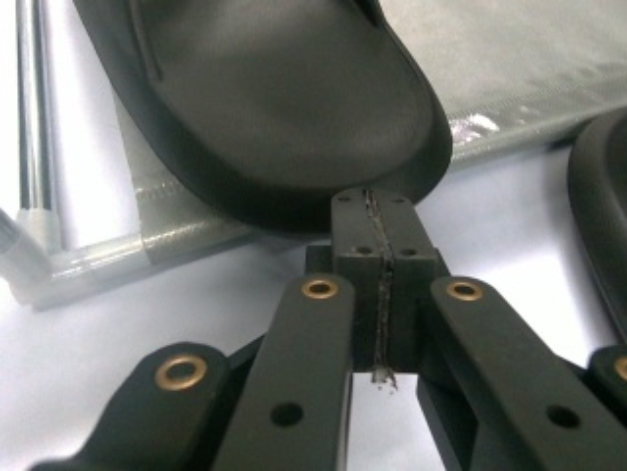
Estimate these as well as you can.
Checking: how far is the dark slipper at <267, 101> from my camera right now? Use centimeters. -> 12.6
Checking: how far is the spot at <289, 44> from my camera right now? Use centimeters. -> 14.2
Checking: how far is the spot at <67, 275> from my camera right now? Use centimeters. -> 12.6
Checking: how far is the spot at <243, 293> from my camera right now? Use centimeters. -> 13.0
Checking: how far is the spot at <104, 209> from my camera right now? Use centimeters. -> 14.4
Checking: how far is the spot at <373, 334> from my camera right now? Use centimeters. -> 8.2
